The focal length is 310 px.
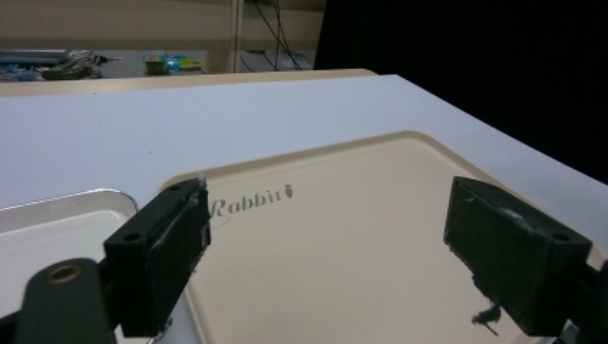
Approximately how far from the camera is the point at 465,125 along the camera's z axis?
549 millimetres

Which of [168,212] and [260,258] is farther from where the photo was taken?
[260,258]

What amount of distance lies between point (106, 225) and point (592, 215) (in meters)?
0.54

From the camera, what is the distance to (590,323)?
0.197 feet

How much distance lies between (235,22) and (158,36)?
324 mm

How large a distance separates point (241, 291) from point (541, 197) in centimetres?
39.9

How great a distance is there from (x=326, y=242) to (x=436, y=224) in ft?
0.42

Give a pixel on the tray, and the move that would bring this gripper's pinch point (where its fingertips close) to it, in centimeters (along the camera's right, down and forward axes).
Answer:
[344,208], offset (3.2, 2.9, 20.3)

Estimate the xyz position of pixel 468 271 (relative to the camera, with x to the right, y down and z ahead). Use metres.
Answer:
(0.148, 0.090, 0.279)

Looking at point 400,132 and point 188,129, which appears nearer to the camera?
point 188,129

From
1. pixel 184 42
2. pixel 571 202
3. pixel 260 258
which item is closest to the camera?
pixel 260 258

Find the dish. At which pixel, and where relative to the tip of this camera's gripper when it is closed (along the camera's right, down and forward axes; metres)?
[49,221], offset (-0.210, 0.031, 0.129)

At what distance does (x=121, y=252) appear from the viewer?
2.49 inches

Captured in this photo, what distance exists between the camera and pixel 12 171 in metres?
0.27

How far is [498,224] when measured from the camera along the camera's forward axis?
77 mm

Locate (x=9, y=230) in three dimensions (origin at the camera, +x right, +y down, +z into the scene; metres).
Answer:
(-0.219, 0.043, 0.230)

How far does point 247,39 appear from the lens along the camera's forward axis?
1.46 m

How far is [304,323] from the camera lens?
0.22 meters

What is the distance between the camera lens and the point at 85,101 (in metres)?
0.39
